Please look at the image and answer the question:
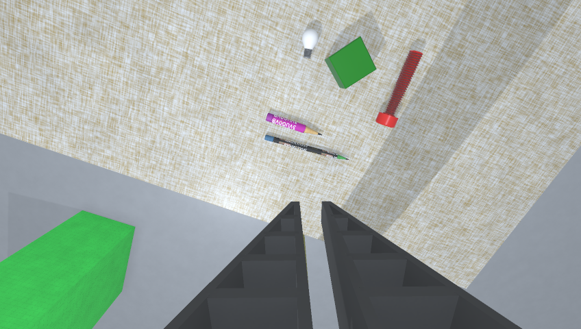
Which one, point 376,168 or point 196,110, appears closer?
point 196,110

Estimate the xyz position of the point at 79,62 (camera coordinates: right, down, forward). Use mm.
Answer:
(-325, -158, 383)

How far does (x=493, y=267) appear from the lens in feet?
4.80

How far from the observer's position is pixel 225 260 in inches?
57.35

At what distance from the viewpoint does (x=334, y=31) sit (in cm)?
36.7

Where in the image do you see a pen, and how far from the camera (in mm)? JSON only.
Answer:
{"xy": [303, 147], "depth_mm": 416}

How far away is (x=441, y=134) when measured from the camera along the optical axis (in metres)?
0.42

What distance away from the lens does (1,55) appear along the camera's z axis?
381mm

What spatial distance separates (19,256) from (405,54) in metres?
1.53

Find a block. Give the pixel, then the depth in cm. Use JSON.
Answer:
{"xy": [351, 63], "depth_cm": 33.7}

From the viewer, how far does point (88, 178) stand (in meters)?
1.29

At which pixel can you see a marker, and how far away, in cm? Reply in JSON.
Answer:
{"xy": [290, 124], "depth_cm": 39.9}

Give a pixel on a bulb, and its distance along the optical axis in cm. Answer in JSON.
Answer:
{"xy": [309, 41], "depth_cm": 35.1}

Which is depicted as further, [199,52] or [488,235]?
[488,235]

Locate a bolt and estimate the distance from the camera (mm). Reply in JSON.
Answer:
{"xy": [399, 90], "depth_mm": 374}

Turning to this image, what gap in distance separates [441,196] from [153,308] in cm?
182.5

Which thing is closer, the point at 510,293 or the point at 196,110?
the point at 196,110

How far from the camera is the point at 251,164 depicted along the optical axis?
17.18 inches

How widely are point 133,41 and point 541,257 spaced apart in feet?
6.96

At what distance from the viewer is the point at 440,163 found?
0.43m

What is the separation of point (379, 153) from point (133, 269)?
1646 millimetres

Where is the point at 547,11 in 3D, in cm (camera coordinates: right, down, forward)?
(36.9, -22.0, 35.7)
